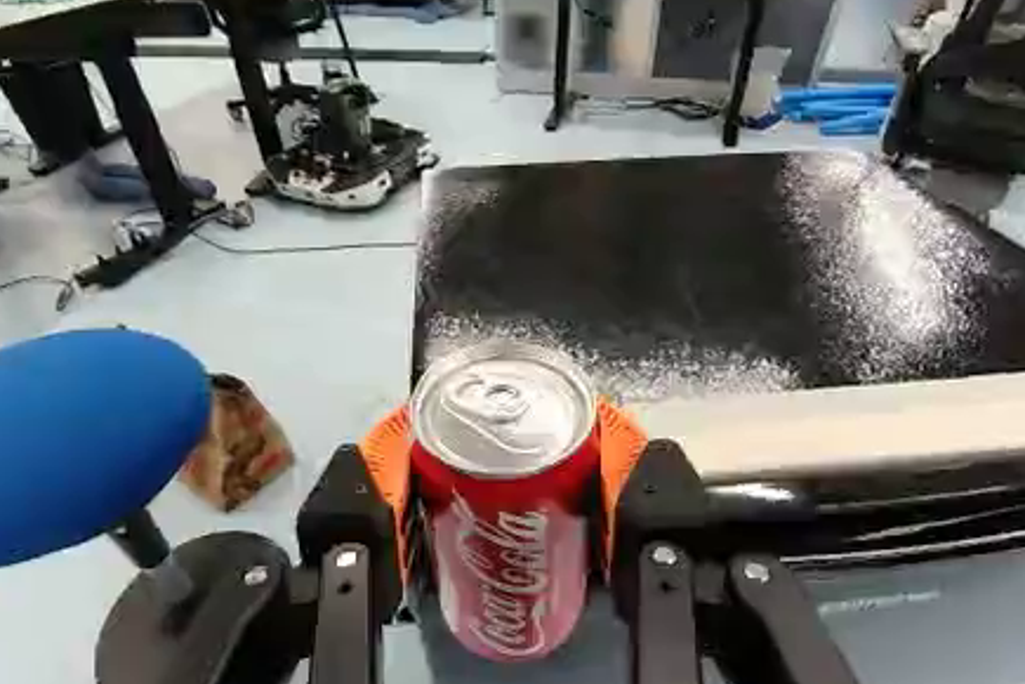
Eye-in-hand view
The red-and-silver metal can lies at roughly six inches from the camera.
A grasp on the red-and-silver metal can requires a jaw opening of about two inches.
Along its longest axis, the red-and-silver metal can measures four inches.
